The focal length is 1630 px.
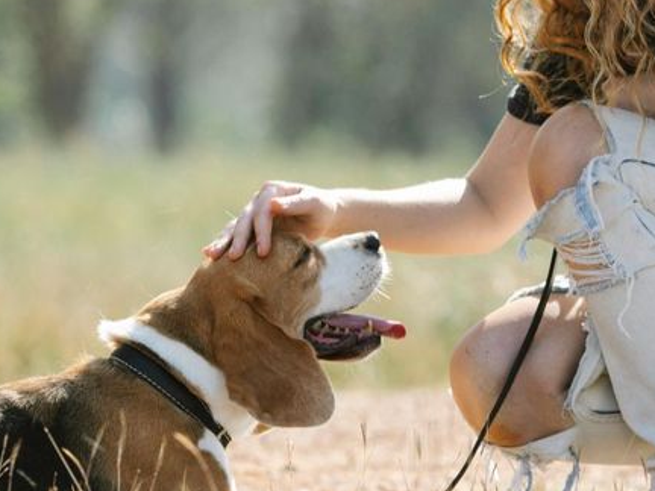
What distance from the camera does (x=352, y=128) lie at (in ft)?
145

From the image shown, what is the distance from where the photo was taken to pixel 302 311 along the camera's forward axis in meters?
4.22

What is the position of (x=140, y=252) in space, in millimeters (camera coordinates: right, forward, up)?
(-1371, 11910, -51)

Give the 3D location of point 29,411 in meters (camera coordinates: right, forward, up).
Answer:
(-0.77, 4.20, -0.43)

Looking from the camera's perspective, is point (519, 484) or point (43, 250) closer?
point (519, 484)

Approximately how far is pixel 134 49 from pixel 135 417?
54.3m

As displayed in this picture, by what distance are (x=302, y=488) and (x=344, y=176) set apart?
14.4 m

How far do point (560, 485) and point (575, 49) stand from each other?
1.70 m

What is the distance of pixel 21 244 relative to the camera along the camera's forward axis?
41.1 feet

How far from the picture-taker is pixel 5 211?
14.5 meters

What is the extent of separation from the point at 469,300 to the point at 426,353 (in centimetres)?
95

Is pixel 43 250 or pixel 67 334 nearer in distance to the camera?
pixel 67 334

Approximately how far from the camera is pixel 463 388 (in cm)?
427

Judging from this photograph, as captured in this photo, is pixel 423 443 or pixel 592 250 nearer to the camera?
pixel 592 250

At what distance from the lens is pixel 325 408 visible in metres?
4.20

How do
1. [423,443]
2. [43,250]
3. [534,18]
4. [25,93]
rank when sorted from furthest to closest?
[25,93] → [43,250] → [423,443] → [534,18]

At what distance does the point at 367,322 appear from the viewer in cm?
432

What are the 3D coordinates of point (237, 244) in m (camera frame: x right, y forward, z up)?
(-0.23, 4.13, 0.00)

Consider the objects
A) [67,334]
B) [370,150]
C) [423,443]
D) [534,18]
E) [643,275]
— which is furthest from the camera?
[370,150]

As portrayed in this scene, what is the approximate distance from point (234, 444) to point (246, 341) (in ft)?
6.29

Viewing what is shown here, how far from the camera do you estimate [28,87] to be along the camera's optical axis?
150 feet

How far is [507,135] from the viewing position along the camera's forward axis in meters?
4.52

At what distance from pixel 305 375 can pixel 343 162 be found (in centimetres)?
1948
